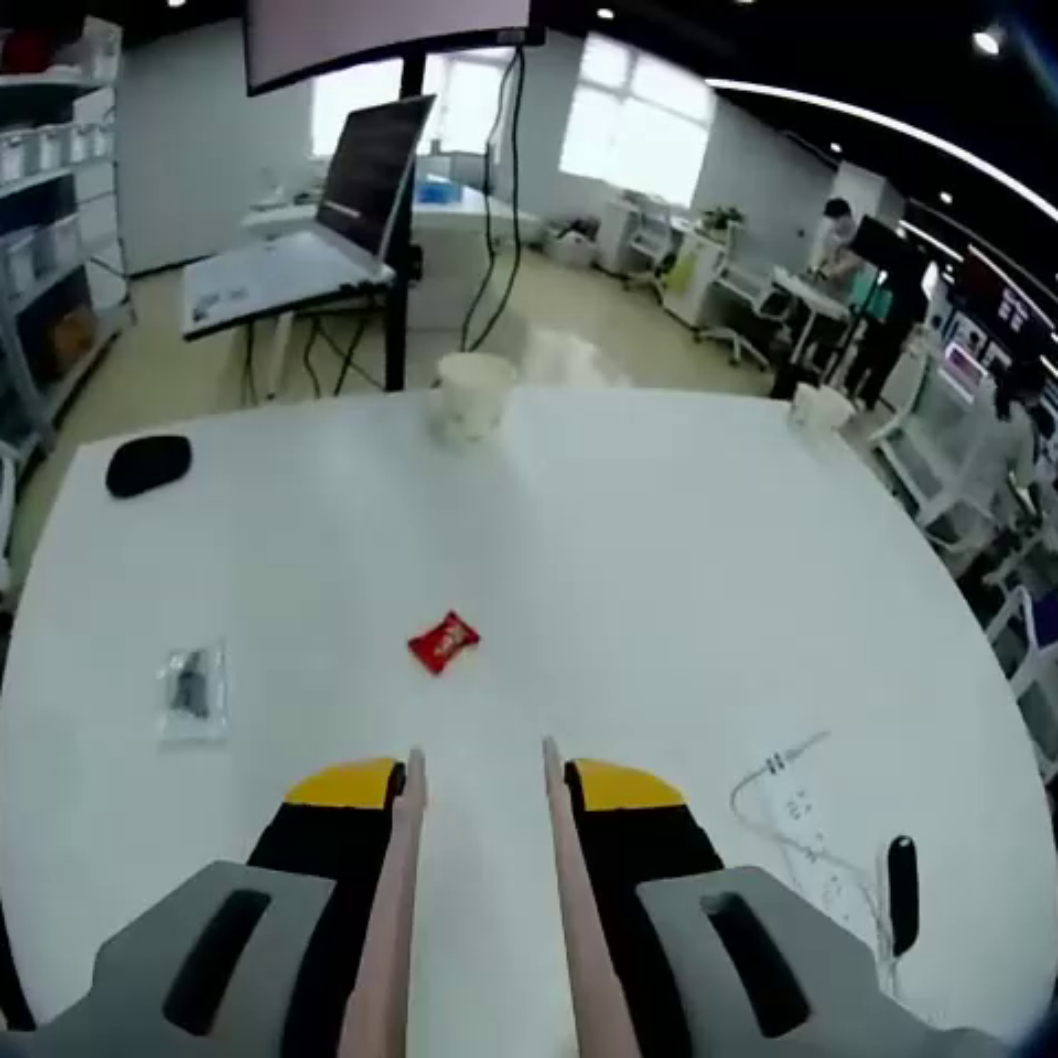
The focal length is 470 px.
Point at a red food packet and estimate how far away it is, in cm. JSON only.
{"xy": [444, 642], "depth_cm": 30.6}
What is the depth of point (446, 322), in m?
2.379
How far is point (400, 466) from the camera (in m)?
0.432
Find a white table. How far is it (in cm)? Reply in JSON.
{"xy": [655, 574], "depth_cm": 38.9}
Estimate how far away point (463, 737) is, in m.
0.276
